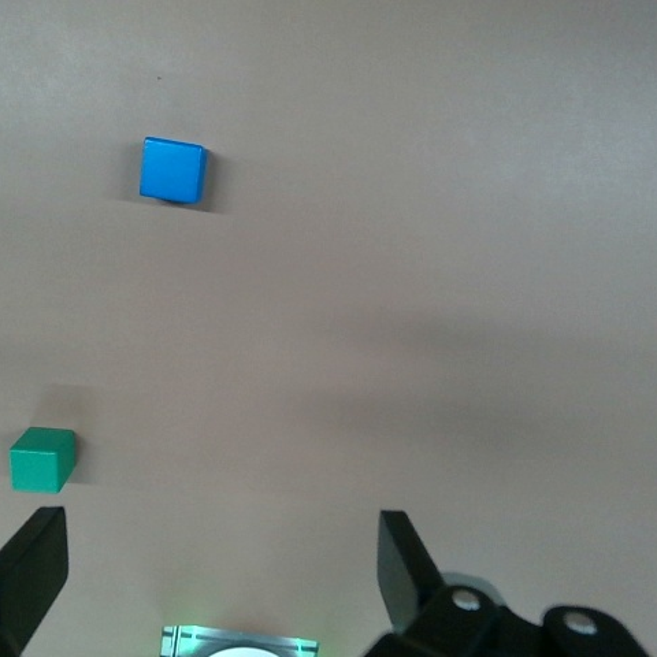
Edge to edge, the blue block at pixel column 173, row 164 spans 5.2 cm.
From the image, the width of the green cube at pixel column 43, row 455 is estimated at 6.4 cm.
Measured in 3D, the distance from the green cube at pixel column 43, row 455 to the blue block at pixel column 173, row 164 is 31.7 cm.
